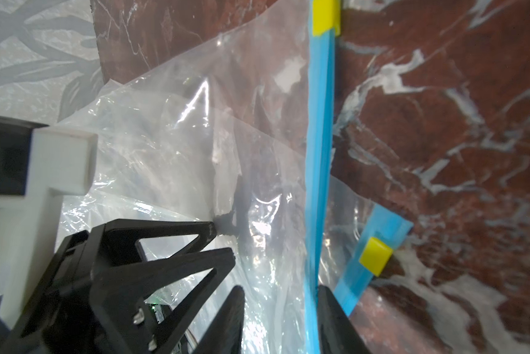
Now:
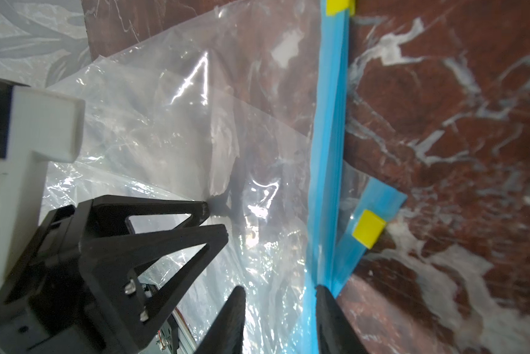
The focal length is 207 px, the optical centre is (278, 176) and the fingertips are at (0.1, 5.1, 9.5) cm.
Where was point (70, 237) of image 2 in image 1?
[83, 263]
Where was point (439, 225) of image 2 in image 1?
[448, 253]
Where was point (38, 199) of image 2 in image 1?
[54, 230]
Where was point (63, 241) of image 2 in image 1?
[77, 268]
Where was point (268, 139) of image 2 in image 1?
[271, 160]
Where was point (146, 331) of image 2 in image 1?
out of view
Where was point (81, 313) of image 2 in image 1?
[91, 344]
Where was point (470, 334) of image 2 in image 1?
out of view
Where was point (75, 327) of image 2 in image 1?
out of view
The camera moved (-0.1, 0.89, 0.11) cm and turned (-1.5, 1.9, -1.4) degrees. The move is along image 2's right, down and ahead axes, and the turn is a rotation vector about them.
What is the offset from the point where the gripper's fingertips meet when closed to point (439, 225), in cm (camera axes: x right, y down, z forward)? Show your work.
Match in image 1: (448, 253)
Lens distortion: small
Corrected for the turn = (448, 253) rotated by (1.5, -1.9, 1.4) degrees = (434, 249)
Disparity in y = 249 − 225 = 24 px
Pixels from centre = 249 − 176 = 73 px
Depth = (focal length × move down − pixels from centre × move ahead) / disparity = (207 × 0.89 − 73 × 0.11) / 24 = (184.23 − 8.03) / 24 = 176.2 / 24 = 7.3 cm
Right of the camera = (x − centre x) × depth / focal length = (439 − 278) × 7.3 / 207 = 5.7 cm
Down from the camera = (y − centre y) × depth / focal length = (225 − 176) × 7.3 / 207 = 1.7 cm
From the fingertips = (right, down, depth) − fingertips = (5.7, 1.7, 7.3) − (0.1, 5.1, 9.5) = (5.6, -3.4, -2.2) cm
Between the fingers? no
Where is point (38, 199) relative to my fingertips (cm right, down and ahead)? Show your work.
Match in image 1: (54, 230)
Lens distortion: small, but non-square pixels can throw off triangulation
Depth by eye ≈ 11.0 cm
Right of the camera = (x − centre x) × depth / focal length = (38 − 278) × 11.0 / 207 = -12.8 cm
Down from the camera = (y − centre y) × depth / focal length = (199 − 176) × 11.0 / 207 = 1.2 cm
From the fingertips = (right, down, depth) − fingertips = (-12.8, 1.2, 11.0) − (0.1, 5.1, 9.5) = (-12.9, -3.9, 1.5) cm
Between the fingers? no
